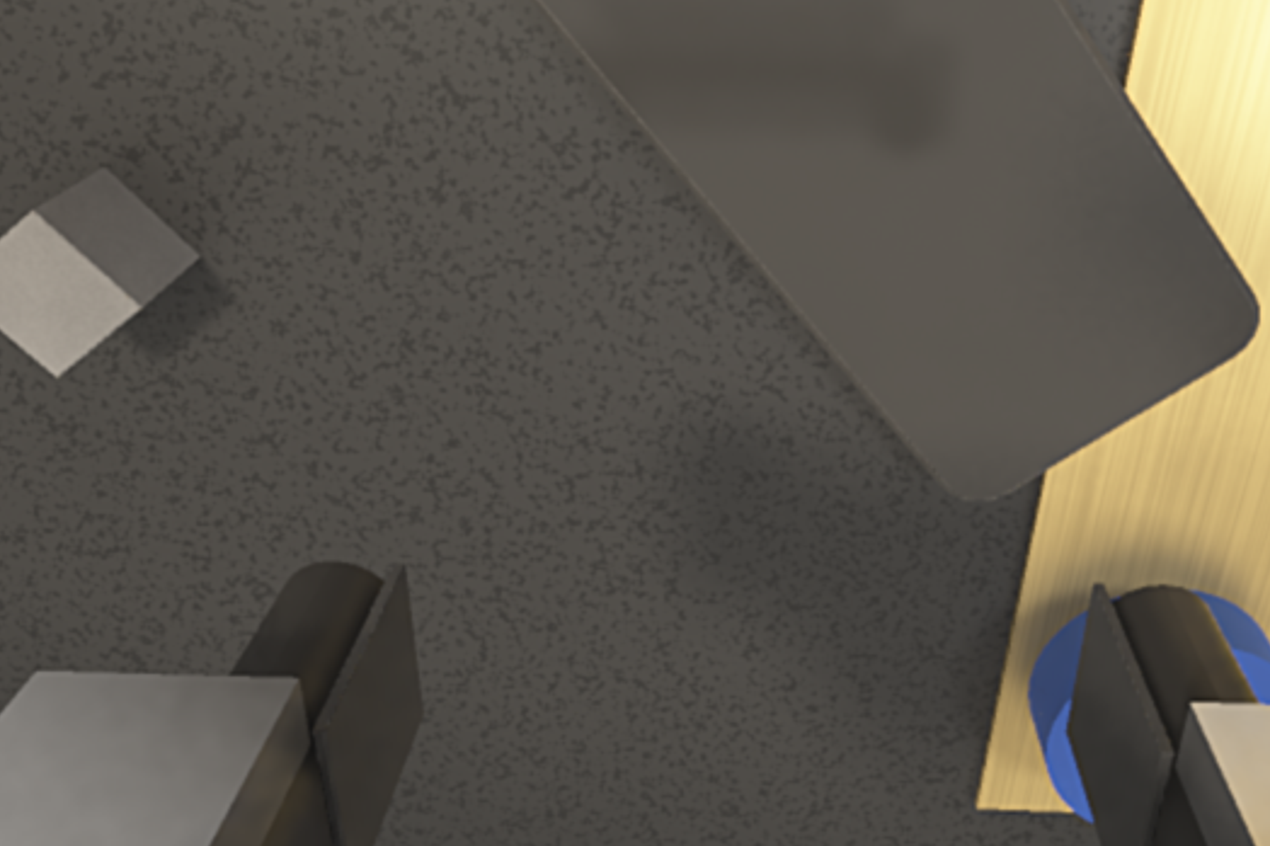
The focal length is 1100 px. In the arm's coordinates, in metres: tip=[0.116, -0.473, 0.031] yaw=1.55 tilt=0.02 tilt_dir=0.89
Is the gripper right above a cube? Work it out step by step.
Cube: at (83, 270)
Going straight down, the gripper lands at: (750, 247)
Gap right in the picture ≈ -0.122 m
Gap up in the picture ≈ 0.001 m
Picture right, in the arm's axes = (cos(yaw), sin(yaw)) = (cos(1.55), sin(1.55)) = (0.021, 1.000)
Picture up, in the arm's axes = (-sin(yaw), cos(yaw)) = (-1.000, 0.021)
Move = gap right · picture right + gap up · picture up = -0.122 · (0.021, 1.000) + 0.001 · (-1.000, 0.021) = (-0.004, -0.122) m
New position = tip + move = (0.116, -0.473) + (-0.004, -0.122) = (0.112, -0.595) m
Distance to move = √((-0.004)² + (-0.122)²) = 0.122 m
Lined up (within 0.02 m)? 0.122 ≥ 0.02, so no
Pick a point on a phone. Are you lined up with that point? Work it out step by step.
Phone: at (878, 90)
Going straight down, the gripper lands at: (750, 247)
Gap right in the picture ≈ 0.023 m
Gap up in the picture ≈ 0.036 m
Picture right, in the arm's axes = (cos(yaw), sin(yaw)) = (cos(1.55), sin(1.55)) = (0.021, 1.000)
Picture up, in the arm's axes = (-sin(yaw), cos(yaw)) = (-1.000, 0.021)
Move = gap right · picture right + gap up · picture up = 0.023 · (0.021, 1.000) + 0.036 · (-1.000, 0.021) = (-0.036, 0.024) m
New position = tip + move = (0.116, -0.473) + (-0.036, 0.024) = (0.080, -0.449) m
Distance to move = √((-0.036)² + 0.024²) = 0.043 m
Lined up (within 0.02 m)? 0.043 ≥ 0.02, so no
